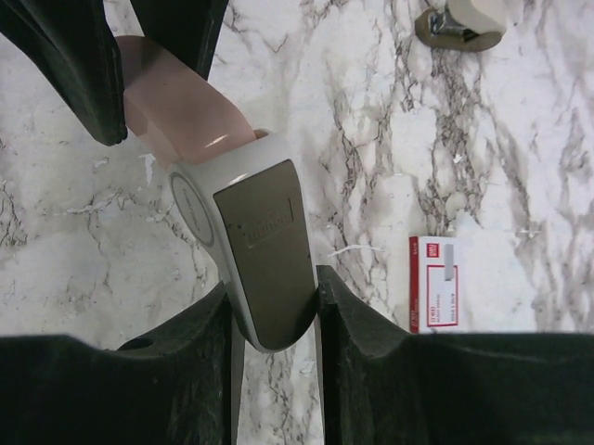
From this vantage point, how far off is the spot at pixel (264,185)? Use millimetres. 89 millimetres
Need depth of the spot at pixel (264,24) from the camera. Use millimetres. 240 millimetres
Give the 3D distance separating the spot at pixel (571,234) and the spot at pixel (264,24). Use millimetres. 309 millimetres
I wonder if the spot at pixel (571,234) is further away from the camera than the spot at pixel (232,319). yes
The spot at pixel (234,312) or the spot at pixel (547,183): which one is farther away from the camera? the spot at pixel (547,183)
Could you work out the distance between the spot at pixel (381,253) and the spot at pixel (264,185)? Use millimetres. 181 millimetres
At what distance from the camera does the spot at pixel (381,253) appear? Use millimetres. 255 millimetres
